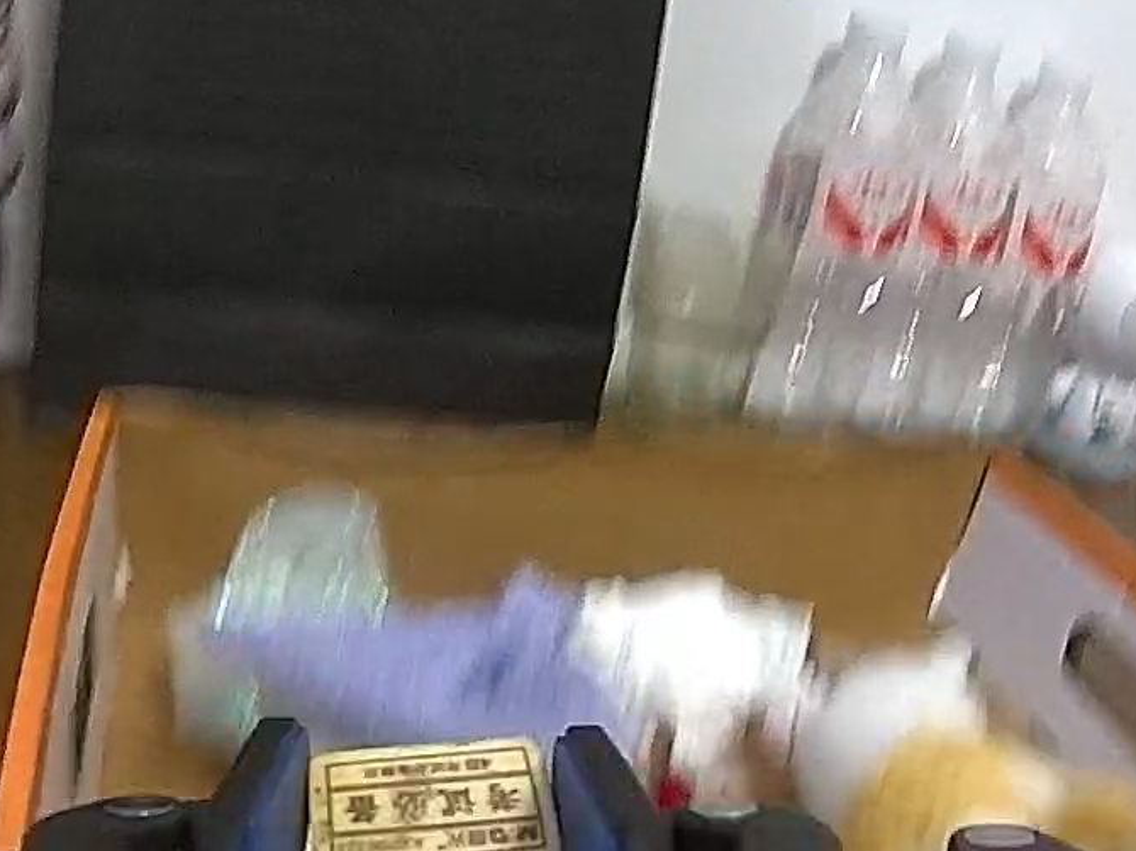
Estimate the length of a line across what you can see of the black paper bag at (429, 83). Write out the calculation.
Physical span ≈ 25.1 cm
Edges: (56, 42), (651, 108)
Span in the image = sqrt((651 - 56)^2 + (108 - 42)^2) = 599 px
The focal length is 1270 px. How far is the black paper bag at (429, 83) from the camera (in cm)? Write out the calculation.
Depth = focal length * physical span / span in the image = 1270 * 25.1 / 599 = 53.2 cm
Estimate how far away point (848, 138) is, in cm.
62.1
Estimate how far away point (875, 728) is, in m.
0.313
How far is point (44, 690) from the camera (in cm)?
25.0
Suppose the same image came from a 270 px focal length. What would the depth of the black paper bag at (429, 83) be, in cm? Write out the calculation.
Depth = focal length * physical span / span in the image = 270 * 25.1 / 599 = 11.3 cm
